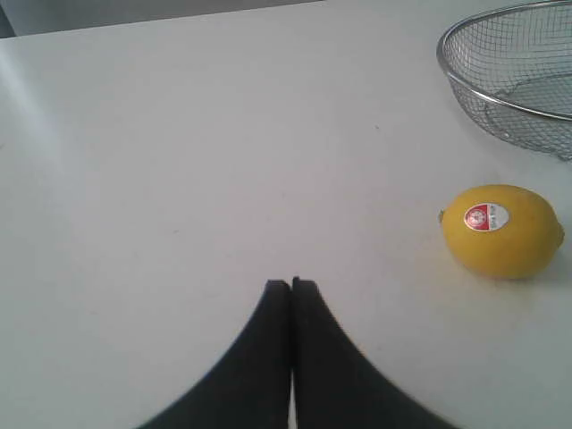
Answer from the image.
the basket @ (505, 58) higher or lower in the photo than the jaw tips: higher
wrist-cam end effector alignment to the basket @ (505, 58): right: 219 millimeters, then up: 43 millimeters
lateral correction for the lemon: right
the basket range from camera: 443 millimeters
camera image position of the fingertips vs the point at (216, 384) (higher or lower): higher
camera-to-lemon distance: 241 millimeters
